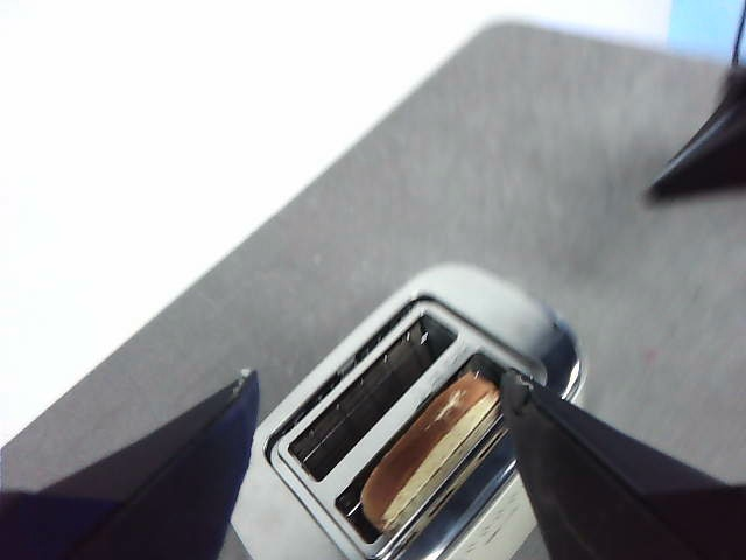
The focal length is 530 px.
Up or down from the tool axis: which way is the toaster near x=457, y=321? Down
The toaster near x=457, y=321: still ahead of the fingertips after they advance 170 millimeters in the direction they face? Yes
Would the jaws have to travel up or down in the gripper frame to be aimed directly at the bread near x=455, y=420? Down
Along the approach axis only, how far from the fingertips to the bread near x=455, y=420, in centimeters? ~13.4 centimeters
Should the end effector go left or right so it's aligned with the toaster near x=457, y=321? Right
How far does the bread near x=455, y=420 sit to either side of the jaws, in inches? 1.6 inches to the right
